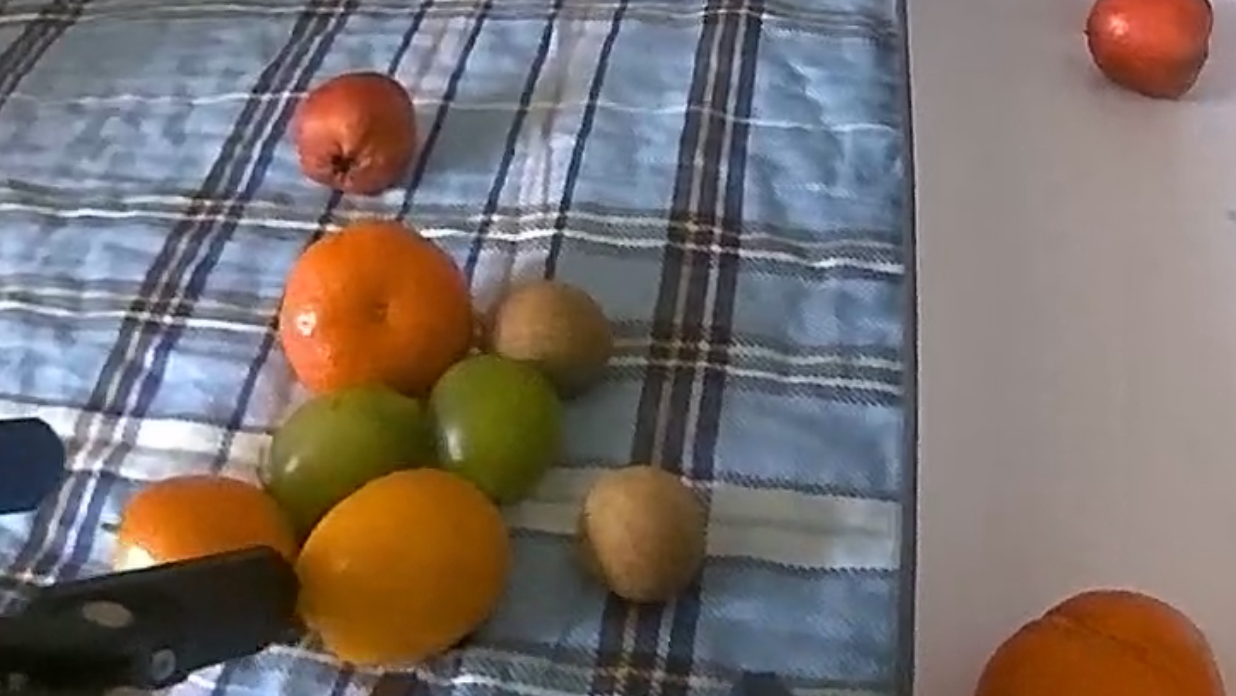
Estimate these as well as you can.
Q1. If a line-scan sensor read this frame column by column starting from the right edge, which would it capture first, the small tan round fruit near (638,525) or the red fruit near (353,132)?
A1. The small tan round fruit.

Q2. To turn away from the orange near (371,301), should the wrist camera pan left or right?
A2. Right.

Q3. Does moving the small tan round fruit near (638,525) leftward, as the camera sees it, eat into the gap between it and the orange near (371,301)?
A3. Yes.

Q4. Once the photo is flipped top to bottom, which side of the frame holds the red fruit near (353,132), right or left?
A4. Left.

